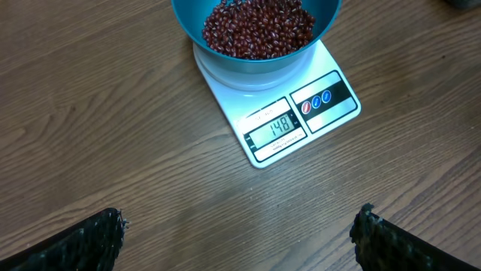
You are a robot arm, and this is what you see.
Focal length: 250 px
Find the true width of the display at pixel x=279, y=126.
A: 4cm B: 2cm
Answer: B
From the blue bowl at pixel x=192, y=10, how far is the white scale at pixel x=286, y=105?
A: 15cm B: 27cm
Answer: A
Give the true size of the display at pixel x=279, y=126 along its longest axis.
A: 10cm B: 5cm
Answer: B
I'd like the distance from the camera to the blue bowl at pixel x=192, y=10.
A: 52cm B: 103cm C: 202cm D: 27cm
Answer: D
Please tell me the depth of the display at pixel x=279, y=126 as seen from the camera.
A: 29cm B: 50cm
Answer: A
